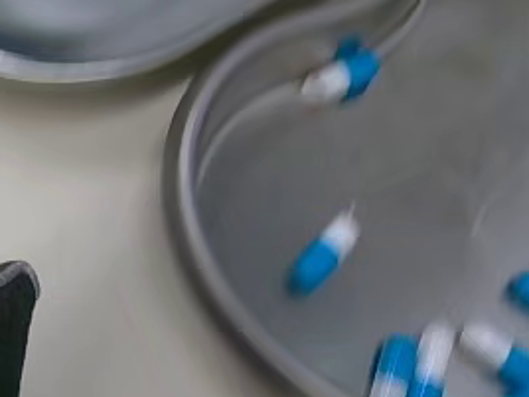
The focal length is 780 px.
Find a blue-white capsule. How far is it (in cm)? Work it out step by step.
Position in the image: (324, 255)
Edges: (290, 291), (357, 220)
Size in pixels = sqrt((357 - 290)**2 + (291 - 220)**2) = 98 px
Actual size ~ 2.4 cm
Depth = focal length * actual size / size in pixels = 780 * 2.4 / 98 = 19.1 cm
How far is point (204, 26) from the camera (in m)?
0.17
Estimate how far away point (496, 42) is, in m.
0.21
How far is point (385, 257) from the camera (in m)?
0.18
